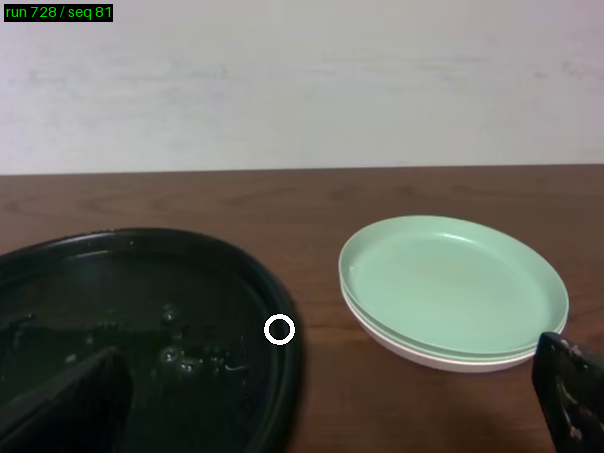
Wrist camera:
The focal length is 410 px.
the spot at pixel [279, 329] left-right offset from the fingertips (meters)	0.032 to the left
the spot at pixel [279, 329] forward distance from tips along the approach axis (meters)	0.185
